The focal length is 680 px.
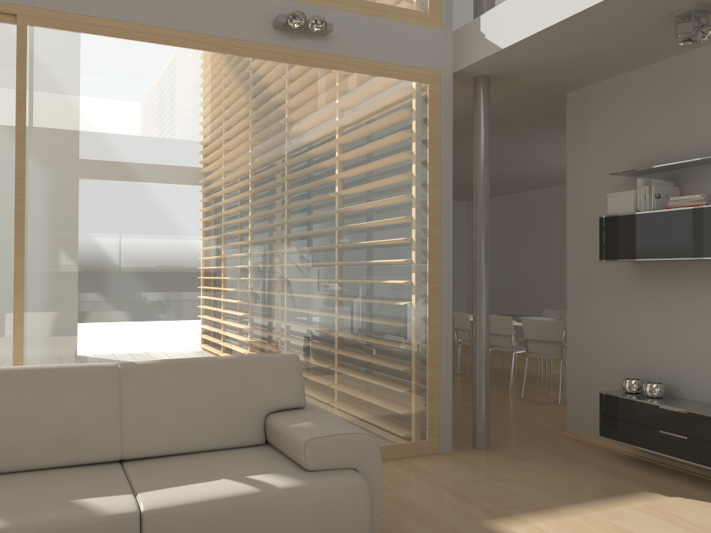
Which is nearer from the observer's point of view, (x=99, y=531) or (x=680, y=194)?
(x=99, y=531)

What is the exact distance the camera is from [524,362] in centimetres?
976

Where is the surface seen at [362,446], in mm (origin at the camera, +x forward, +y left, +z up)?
(2965, -32, -782)

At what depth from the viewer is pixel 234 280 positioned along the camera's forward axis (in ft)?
13.8

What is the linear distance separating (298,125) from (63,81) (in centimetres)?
138

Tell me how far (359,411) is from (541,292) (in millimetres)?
7452

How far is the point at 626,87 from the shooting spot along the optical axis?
15.8 ft

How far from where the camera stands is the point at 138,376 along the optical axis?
315 cm

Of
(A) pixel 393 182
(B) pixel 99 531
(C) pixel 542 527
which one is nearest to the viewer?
(B) pixel 99 531

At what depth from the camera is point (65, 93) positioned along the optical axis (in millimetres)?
3801

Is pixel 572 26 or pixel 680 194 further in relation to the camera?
pixel 680 194

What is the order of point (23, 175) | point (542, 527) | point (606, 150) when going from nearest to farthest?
1. point (542, 527)
2. point (23, 175)
3. point (606, 150)

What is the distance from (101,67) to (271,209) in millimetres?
1256

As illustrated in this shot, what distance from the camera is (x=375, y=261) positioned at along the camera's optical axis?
4600 millimetres

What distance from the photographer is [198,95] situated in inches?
162

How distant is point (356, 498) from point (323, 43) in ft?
9.59

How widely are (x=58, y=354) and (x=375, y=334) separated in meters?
1.95

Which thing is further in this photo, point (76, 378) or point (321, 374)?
point (321, 374)

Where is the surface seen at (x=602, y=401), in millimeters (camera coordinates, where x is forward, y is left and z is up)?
(4611, -1677, -921)

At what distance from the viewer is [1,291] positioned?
3.69 metres

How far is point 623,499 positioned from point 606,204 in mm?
2153

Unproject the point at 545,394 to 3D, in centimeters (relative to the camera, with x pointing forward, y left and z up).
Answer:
(713, -200, -135)

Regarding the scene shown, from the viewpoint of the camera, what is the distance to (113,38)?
12.8 ft
